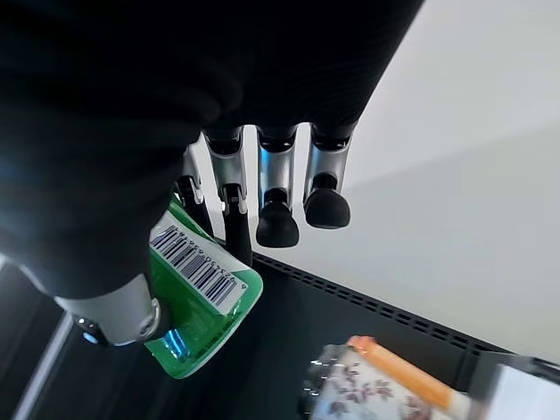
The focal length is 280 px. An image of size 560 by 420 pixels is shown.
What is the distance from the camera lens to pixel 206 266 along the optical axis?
0.124 m

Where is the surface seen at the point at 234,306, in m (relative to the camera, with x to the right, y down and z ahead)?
(-0.021, 0.043, 0.123)

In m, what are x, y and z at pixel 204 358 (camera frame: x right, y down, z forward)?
(-0.033, 0.066, 0.120)

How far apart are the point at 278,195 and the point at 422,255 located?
1.397 ft

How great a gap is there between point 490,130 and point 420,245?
22.8cm

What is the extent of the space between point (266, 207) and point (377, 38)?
9.6 cm

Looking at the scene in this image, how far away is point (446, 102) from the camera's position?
21.35 inches

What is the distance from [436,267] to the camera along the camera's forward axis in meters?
0.472

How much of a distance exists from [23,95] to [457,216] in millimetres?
561

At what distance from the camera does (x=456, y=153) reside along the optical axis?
0.508 metres

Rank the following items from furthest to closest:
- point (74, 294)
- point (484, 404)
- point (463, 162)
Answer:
point (463, 162)
point (484, 404)
point (74, 294)

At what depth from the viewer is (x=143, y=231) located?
0.065 m

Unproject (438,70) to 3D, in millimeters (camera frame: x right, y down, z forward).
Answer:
(303, -267, 568)

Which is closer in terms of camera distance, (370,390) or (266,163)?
(266,163)

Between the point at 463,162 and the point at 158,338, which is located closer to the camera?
the point at 158,338

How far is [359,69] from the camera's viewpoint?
0.069 m

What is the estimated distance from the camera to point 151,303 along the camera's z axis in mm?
92

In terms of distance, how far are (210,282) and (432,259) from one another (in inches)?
18.06

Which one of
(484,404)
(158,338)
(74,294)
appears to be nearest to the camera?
(74,294)

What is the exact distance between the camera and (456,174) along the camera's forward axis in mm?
502

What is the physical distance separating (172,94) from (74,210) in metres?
0.028

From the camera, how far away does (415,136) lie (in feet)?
1.780
